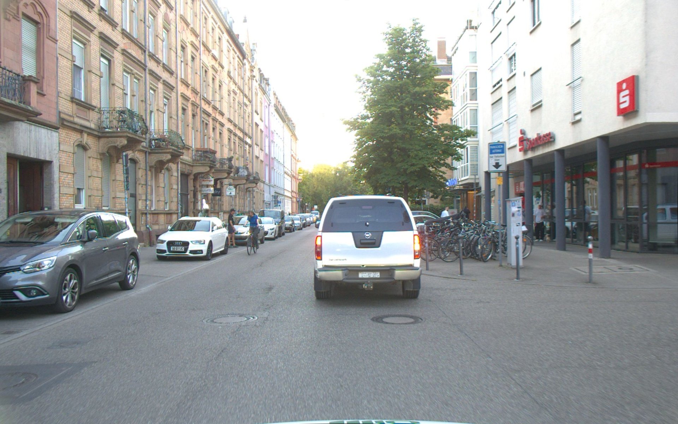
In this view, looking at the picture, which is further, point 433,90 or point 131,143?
point 433,90

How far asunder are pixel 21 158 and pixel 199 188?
20.5 meters

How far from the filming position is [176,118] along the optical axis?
31.8 meters

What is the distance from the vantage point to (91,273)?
10.2m

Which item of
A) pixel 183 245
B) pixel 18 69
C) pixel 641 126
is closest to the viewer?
pixel 641 126

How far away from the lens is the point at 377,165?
34.7m

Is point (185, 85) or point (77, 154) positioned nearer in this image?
point (77, 154)

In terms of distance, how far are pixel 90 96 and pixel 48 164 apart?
3908 mm

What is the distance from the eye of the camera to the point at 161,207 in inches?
1139

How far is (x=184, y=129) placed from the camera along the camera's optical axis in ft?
112

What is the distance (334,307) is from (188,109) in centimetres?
2787

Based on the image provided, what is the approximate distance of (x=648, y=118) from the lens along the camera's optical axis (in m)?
13.1

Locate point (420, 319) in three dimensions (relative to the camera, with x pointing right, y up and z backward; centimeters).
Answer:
(111, -154, -829)

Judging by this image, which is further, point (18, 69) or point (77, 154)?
point (77, 154)

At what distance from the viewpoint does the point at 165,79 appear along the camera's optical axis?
29871mm

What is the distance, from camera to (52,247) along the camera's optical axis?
30.7ft

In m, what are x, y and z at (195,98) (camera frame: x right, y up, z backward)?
(-9.46, 6.67, -36.29)

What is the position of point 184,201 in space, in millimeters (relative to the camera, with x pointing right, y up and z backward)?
(-9557, 373, -34078)

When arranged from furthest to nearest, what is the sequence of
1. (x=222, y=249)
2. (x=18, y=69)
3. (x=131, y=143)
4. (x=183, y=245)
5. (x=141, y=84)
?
(x=141, y=84)
(x=131, y=143)
(x=222, y=249)
(x=183, y=245)
(x=18, y=69)

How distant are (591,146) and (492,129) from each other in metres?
9.01

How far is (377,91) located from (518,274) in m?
25.3

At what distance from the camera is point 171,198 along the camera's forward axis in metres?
31.0

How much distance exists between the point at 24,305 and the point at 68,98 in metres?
12.2
